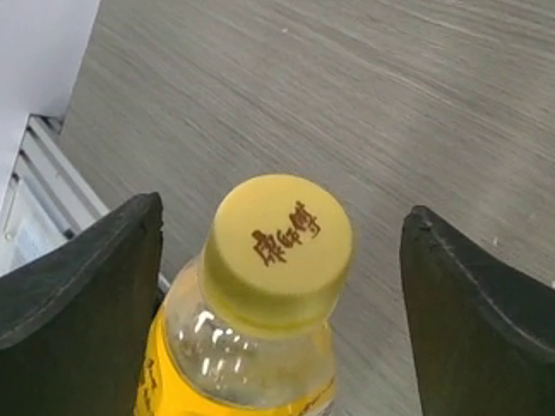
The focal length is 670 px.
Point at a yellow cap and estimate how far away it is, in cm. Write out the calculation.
Pixel: (278, 252)
Opposite edges: (255, 331), (299, 179)
Apparent span = sqrt((299 - 255)^2 + (331 - 179)^2) = 158 px
Real span: about 3.3 cm
Depth = focal length * real span / apparent span = 670 * 3.3 / 158 = 14.0 cm
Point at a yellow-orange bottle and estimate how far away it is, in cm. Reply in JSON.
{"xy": [237, 380], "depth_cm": 15.7}
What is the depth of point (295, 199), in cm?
14.4
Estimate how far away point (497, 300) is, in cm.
9.0
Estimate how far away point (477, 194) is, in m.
0.335
